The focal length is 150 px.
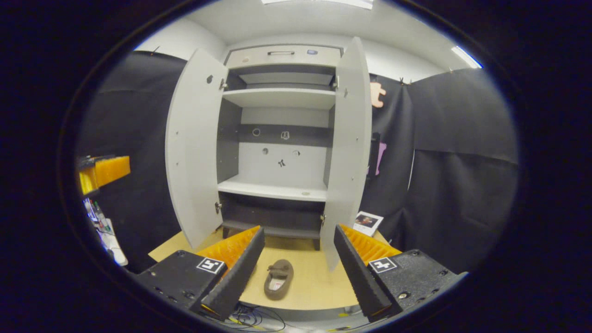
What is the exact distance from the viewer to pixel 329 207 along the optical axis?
497mm

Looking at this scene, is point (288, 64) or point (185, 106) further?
point (288, 64)

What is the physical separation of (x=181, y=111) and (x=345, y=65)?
1.682 ft

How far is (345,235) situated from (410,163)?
3.977 feet

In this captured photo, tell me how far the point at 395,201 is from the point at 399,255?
4.070 feet

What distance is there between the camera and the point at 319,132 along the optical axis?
2.582ft

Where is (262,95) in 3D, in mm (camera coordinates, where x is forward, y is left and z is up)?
(539, 140, 352)

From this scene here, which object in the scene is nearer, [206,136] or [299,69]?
[206,136]

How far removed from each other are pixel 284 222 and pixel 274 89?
661 mm

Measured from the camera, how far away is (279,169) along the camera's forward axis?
32.83 inches

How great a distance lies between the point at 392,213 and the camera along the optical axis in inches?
40.75

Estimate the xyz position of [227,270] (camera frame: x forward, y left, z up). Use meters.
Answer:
(0.069, 0.046, -0.077)

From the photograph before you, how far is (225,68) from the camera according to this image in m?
0.422

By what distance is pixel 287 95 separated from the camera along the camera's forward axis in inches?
21.00

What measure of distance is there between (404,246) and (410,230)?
17.6 cm

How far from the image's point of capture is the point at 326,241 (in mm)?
465

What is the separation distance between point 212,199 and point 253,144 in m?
0.425

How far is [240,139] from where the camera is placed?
0.802 meters

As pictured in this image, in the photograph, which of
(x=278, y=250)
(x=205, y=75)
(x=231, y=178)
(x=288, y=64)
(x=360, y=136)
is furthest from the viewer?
(x=231, y=178)

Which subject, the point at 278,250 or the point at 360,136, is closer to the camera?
the point at 360,136

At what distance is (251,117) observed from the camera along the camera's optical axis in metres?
0.780

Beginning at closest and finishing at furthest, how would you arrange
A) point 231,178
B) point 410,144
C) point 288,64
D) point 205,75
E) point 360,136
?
1. point 360,136
2. point 205,75
3. point 288,64
4. point 231,178
5. point 410,144

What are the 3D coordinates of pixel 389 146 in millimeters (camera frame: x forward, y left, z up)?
(988, -728, 207)
